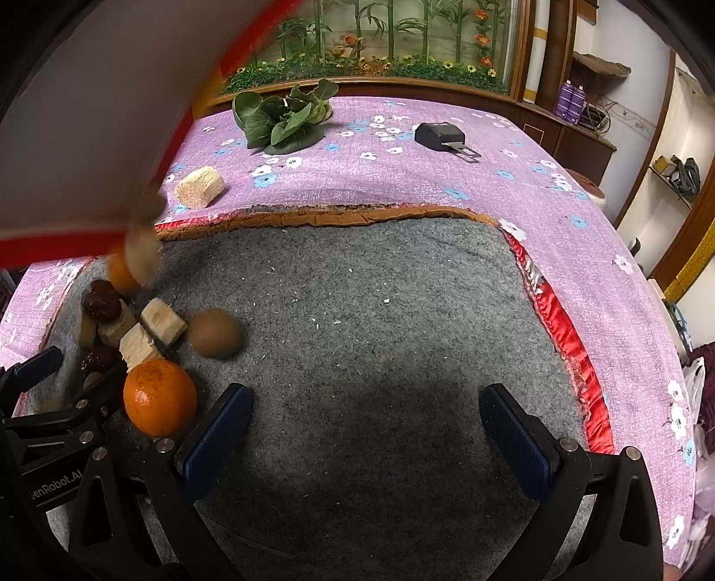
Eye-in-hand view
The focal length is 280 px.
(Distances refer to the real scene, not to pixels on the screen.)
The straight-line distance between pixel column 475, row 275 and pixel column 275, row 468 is 14.2 cm.
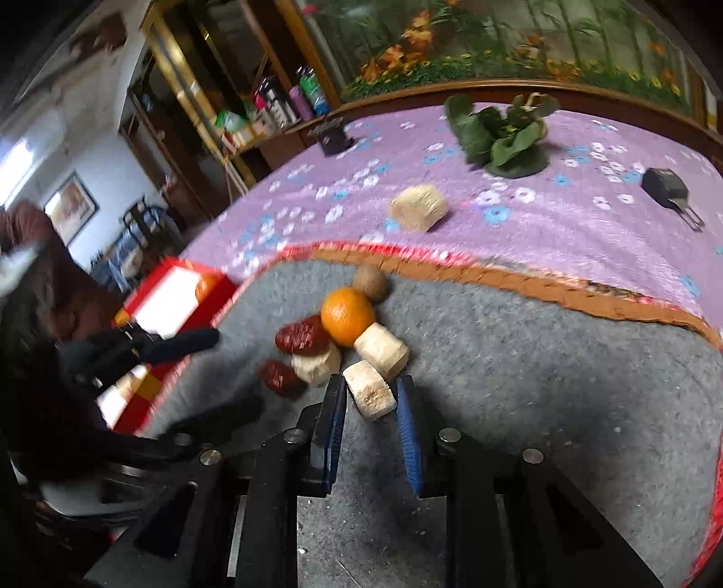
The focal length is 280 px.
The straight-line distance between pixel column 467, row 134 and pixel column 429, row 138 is 16.4 cm.
